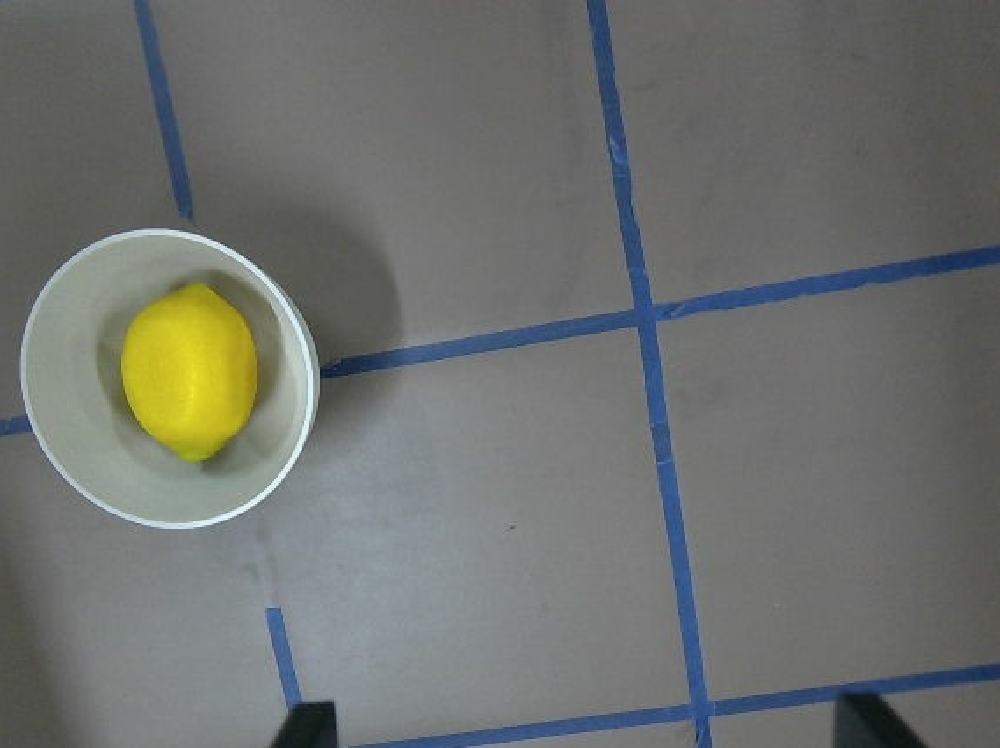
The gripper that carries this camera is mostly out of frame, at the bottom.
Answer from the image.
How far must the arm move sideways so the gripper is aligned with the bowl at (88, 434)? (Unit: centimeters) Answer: left 24.4 cm
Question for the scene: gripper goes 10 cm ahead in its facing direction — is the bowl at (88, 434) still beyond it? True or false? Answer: true
